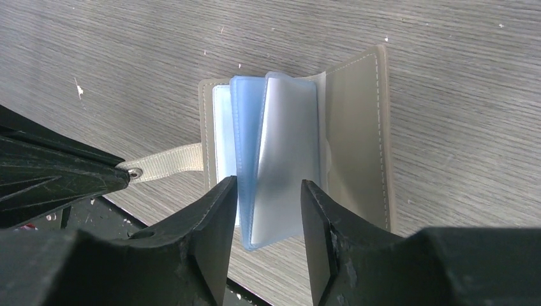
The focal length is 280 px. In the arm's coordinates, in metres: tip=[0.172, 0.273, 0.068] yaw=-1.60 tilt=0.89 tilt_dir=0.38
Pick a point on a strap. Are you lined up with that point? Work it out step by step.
Strap: pixel (164, 159)
Where the gripper would land if lowered straight down: (266, 185)
Gap right in the picture ≈ -0.083 m
Gap up in the picture ≈ 0.010 m
Picture right, in the arm's axes = (cos(yaw), sin(yaw)) = (cos(-1.60), sin(-1.60)) = (-0.029, -1.000)
Picture up, in the arm's axes = (-sin(yaw), cos(yaw)) = (1.000, -0.029)
Move = gap right × picture right + gap up × picture up = -0.083 × (-0.029, -1.000) + 0.010 × (1.000, -0.029) = (0.012, 0.083) m
New position = tip + move = (0.172, 0.273) + (0.012, 0.083) = (0.184, 0.356) m
Length of the move = √(0.012² + 0.083²) = 0.084 m
Lined up (within 0.02 m)? 0.084 ≥ 0.02, so no
